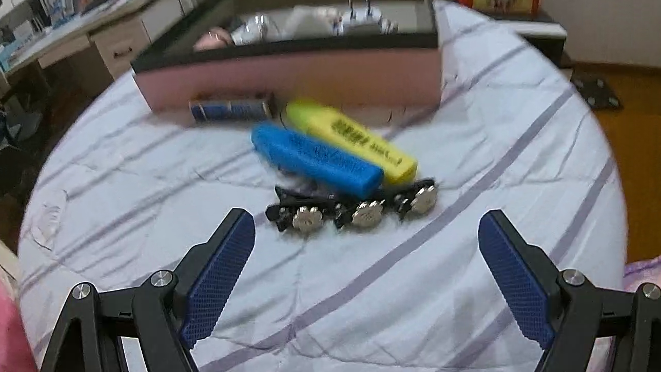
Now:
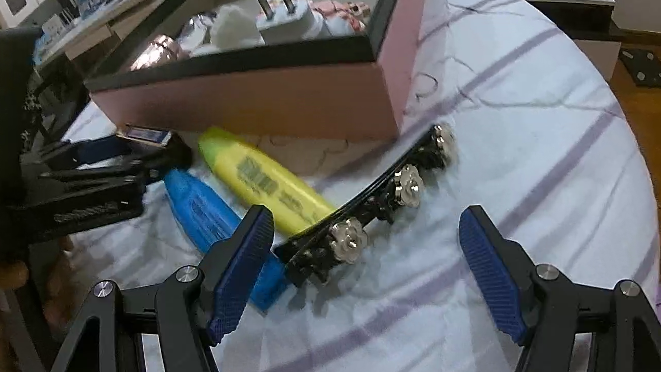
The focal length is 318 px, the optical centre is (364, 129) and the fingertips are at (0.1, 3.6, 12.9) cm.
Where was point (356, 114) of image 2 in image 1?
[416, 85]
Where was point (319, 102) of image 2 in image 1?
[391, 77]
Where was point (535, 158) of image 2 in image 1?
[524, 114]
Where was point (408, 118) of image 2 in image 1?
[444, 93]
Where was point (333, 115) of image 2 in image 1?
[398, 86]
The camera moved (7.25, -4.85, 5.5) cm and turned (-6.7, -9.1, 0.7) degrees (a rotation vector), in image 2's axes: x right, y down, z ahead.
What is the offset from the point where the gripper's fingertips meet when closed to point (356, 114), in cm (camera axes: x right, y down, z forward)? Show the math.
Same point in image 1: (416, 85)
Lens distortion: small
Corrected for the turn = (416, 85) rotated by (6.7, 9.1, -0.7) degrees = (471, 43)
Shift in x = 471 - 356 = 115 px
Pixels from centre = 471 - 364 = 107 px
Depth = (focal length × move right - pixels from centre × move ahead) / shift = (318 × 7.25 - 107 × 5.5) / 115 = (2305.5 - 588.5) / 115 = 1717 / 115 = 14.9 cm
Right of the camera = (x - centre x) × depth / focal length = (356 - 364) × 14.9 / 318 = -0.4 cm
Down from the camera = (y - centre y) × depth / focal length = (114 - 129) × 14.9 / 318 = -0.7 cm
From the fingertips = (right, down, depth) - fingertips = (-0.4, -0.7, 14.9) - (0.1, 3.6, 12.9) = (-0.5, -4.3, 2.0) cm
Between the fingers? no
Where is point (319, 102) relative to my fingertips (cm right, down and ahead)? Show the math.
Same point in image 1: (391, 77)
Lens distortion: small
Corrected for the turn = (391, 77) rotated by (6.7, 9.1, -0.7) degrees = (444, 35)
Shift in x = 444 - 319 = 125 px
Pixels from centre = 444 - 364 = 80 px
Depth = (focal length × move right - pixels from centre × move ahead) / shift = (318 × 7.25 - 80 × 5.5) / 125 = (2305.5 - 440) / 125 = 1865.5 / 125 = 14.9 cm
Right of the camera = (x - centre x) × depth / focal length = (319 - 364) × 14.9 / 318 = -2.1 cm
Down from the camera = (y - centre y) × depth / focal length = (102 - 129) × 14.9 / 318 = -1.3 cm
From the fingertips = (right, down, depth) - fingertips = (-2.1, -1.3, 14.9) - (0.1, 3.6, 12.9) = (-2.2, -4.9, 2.0) cm
Between the fingers? no
